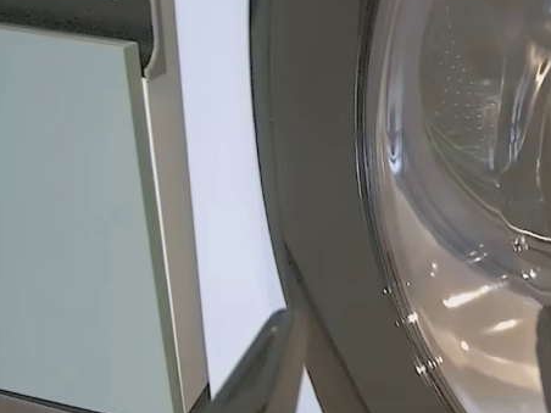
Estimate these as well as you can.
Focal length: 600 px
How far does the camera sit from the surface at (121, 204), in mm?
The surface at (121, 204) sits about 504 mm away.
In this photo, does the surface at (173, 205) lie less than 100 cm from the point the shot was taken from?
Yes.
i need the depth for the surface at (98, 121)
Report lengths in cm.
47.2 cm, roughly.
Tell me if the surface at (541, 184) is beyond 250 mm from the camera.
Yes.
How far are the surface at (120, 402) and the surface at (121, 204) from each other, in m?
I'd say 0.239 m.
